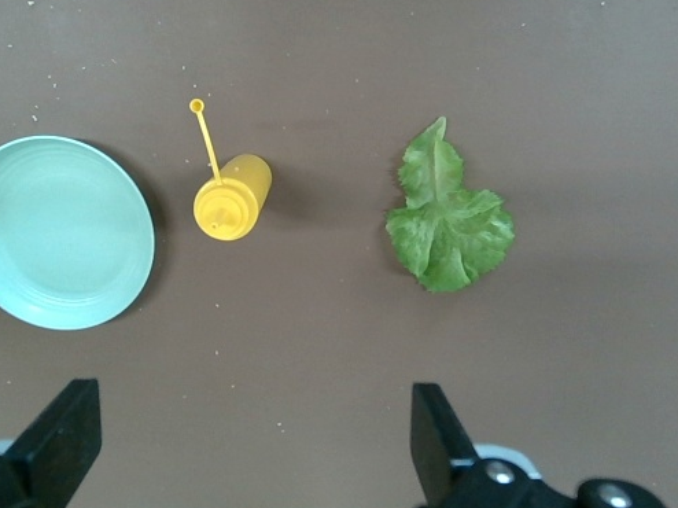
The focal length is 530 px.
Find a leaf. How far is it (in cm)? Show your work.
Position in the image: (452, 234)
Opposite edges: (403, 164), (482, 273)
Apparent size = √((482 - 403)² + (273 - 164)²) = 135 px
Actual size ≈ 13.8 cm
Distance = focal length × actual size / apparent size = 530 × 13.8 / 135 = 54.2 cm
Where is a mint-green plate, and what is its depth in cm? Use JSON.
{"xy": [55, 232], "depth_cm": 54.1}
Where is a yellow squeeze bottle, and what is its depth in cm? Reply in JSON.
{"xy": [229, 202], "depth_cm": 37.6}
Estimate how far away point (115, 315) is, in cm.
53.0
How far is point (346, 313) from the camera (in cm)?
55.6
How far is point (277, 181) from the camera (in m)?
0.528
